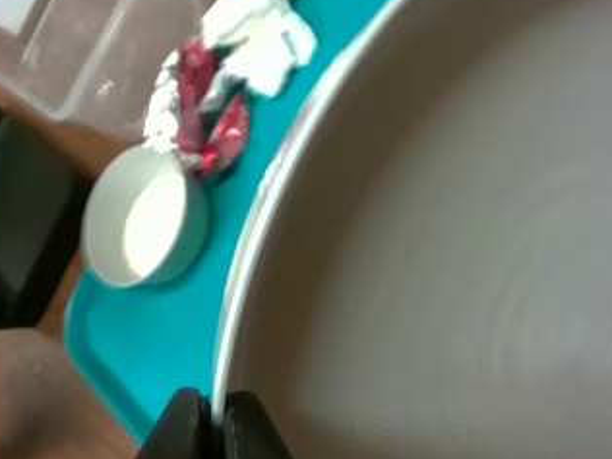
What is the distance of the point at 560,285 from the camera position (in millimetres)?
147

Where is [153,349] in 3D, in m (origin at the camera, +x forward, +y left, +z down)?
(0.518, 0.127, 0.100)

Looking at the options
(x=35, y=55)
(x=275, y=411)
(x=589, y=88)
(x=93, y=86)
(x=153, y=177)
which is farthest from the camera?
(x=35, y=55)

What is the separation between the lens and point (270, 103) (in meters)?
0.51

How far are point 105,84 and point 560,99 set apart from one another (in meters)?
0.46

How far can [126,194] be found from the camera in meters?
0.55

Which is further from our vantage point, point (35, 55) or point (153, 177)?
point (35, 55)

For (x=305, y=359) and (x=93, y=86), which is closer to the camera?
(x=305, y=359)

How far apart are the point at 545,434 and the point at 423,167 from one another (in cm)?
7.1

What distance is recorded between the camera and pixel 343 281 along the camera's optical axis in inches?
4.76

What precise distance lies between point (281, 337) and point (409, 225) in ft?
0.11

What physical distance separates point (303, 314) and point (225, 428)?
3.8 centimetres

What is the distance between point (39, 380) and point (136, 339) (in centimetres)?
14.2

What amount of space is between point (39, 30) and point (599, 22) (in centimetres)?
76.2

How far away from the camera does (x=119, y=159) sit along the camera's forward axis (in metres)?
0.53

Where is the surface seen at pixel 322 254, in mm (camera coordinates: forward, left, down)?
(116, -3, 4)

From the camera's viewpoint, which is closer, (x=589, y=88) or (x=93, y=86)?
(x=589, y=88)

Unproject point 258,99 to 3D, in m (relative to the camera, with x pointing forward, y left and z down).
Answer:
(0.517, 0.040, -0.108)

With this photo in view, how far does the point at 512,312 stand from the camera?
14.3 cm

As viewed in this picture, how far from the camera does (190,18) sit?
56.7cm

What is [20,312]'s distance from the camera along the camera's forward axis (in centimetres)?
59.5

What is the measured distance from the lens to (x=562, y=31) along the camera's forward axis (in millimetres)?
127

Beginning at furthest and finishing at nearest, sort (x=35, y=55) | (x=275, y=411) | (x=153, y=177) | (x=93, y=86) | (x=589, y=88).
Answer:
(x=35, y=55) > (x=153, y=177) > (x=93, y=86) > (x=589, y=88) > (x=275, y=411)
